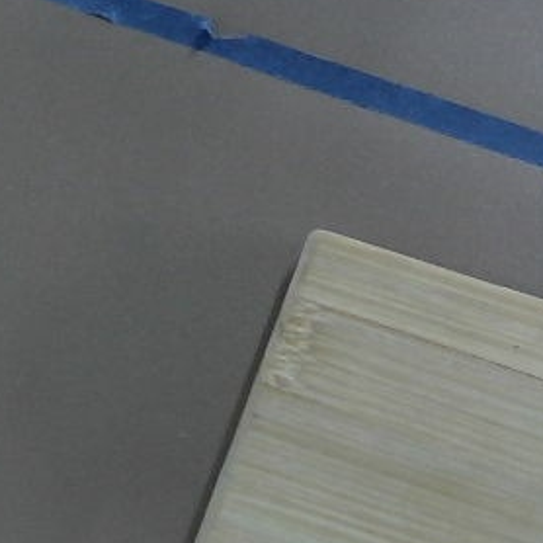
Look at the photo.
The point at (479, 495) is 0.6 inches above the table.
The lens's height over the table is 9.3 inches.
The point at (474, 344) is 0.6 inches above the table.
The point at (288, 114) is 0.0 inches above the table.
